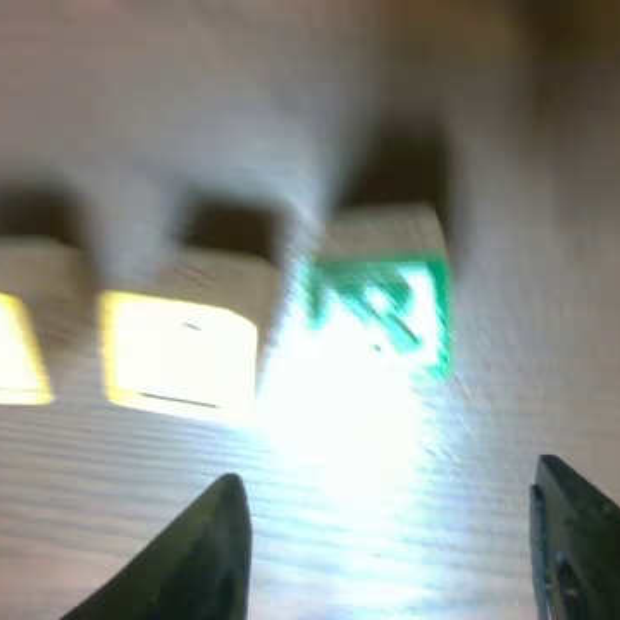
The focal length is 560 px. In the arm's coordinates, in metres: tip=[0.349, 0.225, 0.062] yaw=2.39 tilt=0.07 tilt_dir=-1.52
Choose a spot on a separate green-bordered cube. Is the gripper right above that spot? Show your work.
Separate green-bordered cube: pixel (378, 298)
Where the gripper would land: (387, 342)
Error right in the picture ≈ -0.001 m
Error up in the picture ≈ 0.025 m
Picture right, in the arm's axes = (cos(yaw), sin(yaw)) = (cos(2.39), sin(2.39)) = (-0.731, 0.683)
Picture up, in the arm's axes = (-sin(yaw), cos(yaw)) = (-0.683, -0.731)
Move = error right × picture right + error up × picture up = -0.001 × (-0.731, 0.683) + 0.025 × (-0.683, -0.731) = (-0.016, -0.019) m
New position = tip + move = (0.349, 0.225) + (-0.016, -0.019) = (0.333, 0.206) m
Length of the move = √((-0.016)² + (-0.019)²) = 0.025 m
Lined up (within 0.02 m)? 0.025 ≥ 0.02, so no
